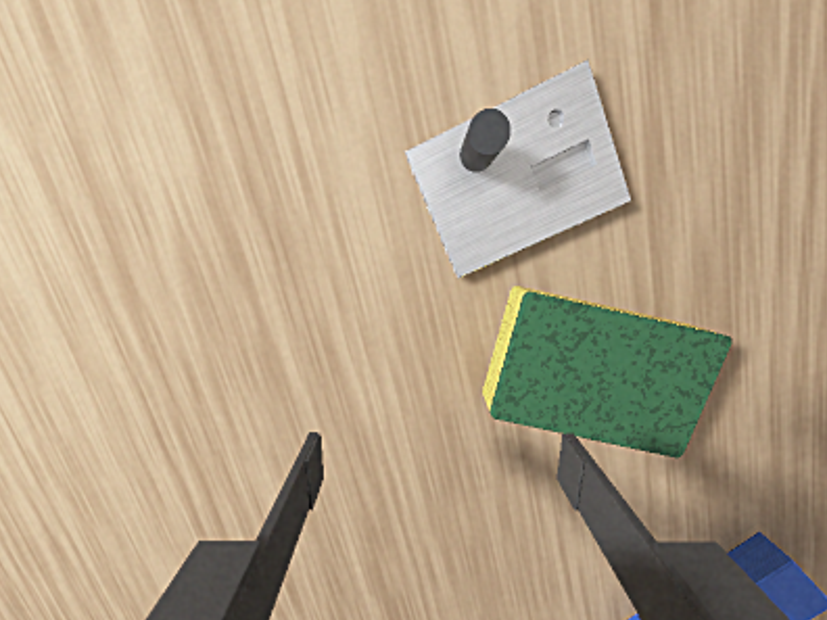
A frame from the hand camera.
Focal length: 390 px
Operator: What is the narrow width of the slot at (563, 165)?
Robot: ~12 mm
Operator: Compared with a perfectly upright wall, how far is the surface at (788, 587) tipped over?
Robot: ~90 deg
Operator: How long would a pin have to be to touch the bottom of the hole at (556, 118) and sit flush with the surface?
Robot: ~4 mm
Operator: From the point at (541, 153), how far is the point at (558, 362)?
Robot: ~98 mm
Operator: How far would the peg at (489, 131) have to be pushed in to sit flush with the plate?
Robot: ~37 mm
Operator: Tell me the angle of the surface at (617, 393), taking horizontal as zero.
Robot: ~0 deg
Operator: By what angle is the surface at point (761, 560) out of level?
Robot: ~90 deg
